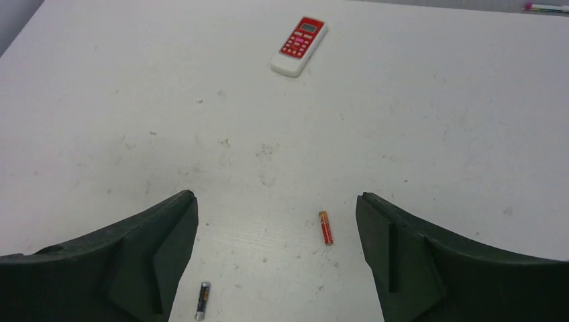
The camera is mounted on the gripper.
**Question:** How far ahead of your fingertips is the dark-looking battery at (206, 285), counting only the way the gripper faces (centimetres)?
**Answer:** 3.2

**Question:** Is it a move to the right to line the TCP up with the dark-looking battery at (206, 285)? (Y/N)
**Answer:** N

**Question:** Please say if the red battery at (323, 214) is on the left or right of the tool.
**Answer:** right

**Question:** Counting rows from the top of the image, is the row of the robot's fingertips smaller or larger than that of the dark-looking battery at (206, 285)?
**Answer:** smaller

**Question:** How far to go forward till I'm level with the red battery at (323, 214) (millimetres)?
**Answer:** 112

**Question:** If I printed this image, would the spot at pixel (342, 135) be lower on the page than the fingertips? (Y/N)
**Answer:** N

